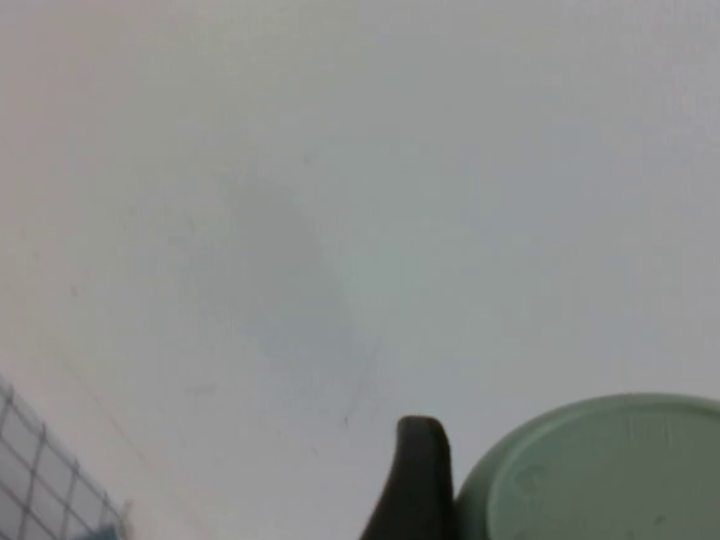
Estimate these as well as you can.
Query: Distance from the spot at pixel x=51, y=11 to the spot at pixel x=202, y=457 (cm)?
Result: 44.0
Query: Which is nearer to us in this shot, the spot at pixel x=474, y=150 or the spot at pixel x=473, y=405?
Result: spot at pixel x=474, y=150
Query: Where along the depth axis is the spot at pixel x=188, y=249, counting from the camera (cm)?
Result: 65.2
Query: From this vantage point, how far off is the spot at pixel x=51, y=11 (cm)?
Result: 55.3
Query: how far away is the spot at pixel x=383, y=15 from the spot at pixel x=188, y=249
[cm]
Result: 26.1
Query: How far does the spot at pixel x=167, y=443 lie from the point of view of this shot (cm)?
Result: 76.5
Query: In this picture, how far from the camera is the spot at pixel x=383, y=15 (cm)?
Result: 51.2
